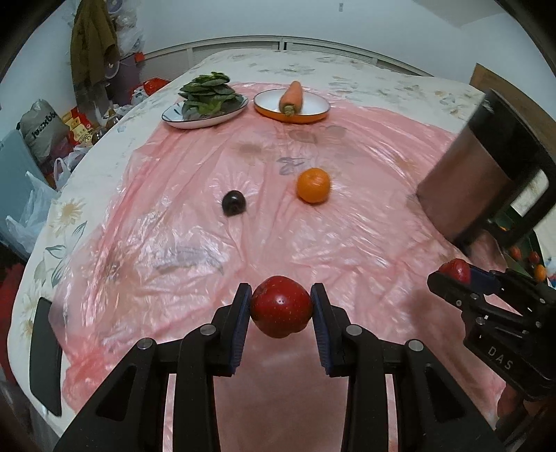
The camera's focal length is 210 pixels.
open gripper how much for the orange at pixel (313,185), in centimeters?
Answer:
The orange at pixel (313,185): about 4.3 cm.
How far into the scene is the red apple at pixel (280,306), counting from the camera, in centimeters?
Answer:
I'd estimate 9.8 cm.
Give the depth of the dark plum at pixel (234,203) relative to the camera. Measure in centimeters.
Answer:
23.2 cm from the camera.
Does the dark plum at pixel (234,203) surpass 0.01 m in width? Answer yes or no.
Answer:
Yes
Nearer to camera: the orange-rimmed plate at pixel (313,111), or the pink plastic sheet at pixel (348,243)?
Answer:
the pink plastic sheet
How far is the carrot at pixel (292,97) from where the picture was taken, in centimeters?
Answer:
I'd say 36.0 cm.
